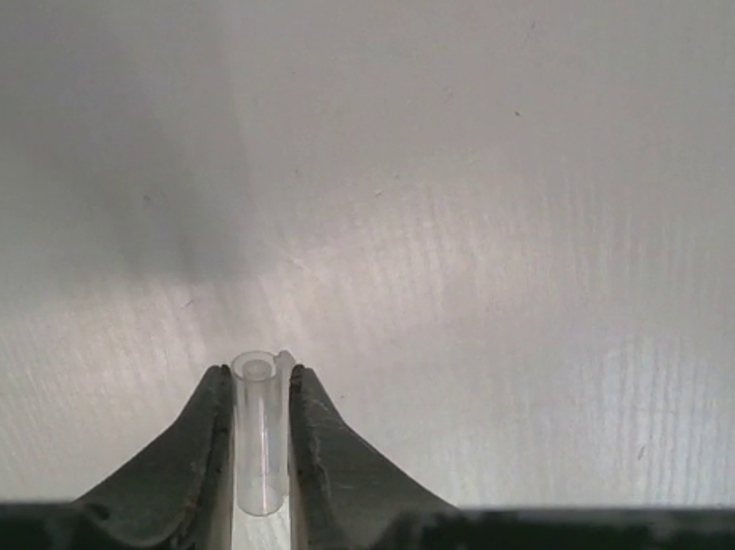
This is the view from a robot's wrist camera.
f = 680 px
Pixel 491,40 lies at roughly 167 millimeters from the camera.
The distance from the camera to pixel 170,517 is 67 millimeters.
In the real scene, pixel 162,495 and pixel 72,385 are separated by 106 millimeters, point to point.
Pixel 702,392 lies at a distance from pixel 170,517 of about 211 millimeters.
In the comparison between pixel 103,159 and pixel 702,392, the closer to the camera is pixel 103,159.
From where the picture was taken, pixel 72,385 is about 168 millimeters away.
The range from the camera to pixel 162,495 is 76 millimeters.
